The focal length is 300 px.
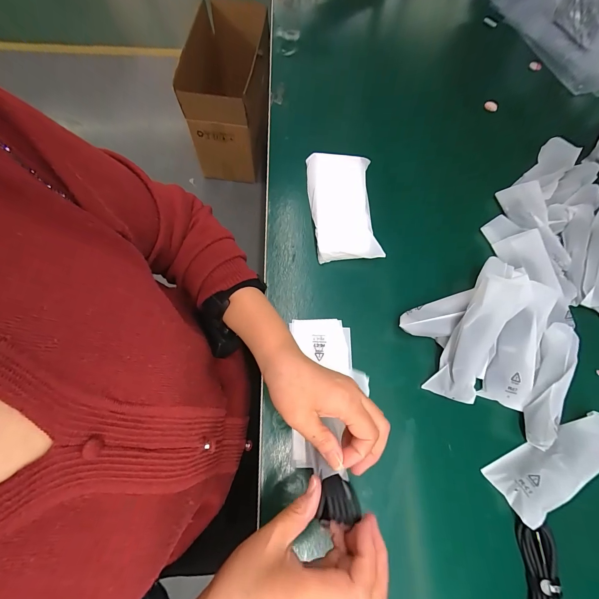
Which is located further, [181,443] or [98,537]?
[181,443]

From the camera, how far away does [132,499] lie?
189 millimetres

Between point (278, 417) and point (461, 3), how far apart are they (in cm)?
90.9

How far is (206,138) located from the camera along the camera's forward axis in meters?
1.287

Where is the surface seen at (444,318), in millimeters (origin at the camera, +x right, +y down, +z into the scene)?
(172, 22, 359)

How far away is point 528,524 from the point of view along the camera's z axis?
12.13 inches

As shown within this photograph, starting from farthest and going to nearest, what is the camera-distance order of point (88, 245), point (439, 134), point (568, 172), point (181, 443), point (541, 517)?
point (439, 134) > point (568, 172) > point (541, 517) > point (181, 443) > point (88, 245)

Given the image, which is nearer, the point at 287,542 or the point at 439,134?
the point at 287,542

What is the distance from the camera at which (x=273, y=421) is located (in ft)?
1.144

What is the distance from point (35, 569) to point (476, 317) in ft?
1.262

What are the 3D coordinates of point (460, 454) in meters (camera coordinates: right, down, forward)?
(0.186, 0.179, 0.350)

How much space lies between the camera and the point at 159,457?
0.202 metres

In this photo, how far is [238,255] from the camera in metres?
0.331

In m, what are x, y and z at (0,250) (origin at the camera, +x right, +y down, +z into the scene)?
(-0.148, -0.024, 0.151)

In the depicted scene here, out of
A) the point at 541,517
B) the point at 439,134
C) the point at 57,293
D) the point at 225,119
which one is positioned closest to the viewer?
the point at 57,293

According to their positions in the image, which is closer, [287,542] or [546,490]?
[287,542]

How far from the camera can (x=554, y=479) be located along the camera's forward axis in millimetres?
321

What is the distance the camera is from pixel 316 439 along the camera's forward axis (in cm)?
25.9

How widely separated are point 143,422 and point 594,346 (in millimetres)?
532

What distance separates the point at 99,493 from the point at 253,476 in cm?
30.0

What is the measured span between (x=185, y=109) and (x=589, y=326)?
4.411 ft

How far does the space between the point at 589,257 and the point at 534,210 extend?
0.307 ft

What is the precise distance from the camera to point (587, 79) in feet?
2.119
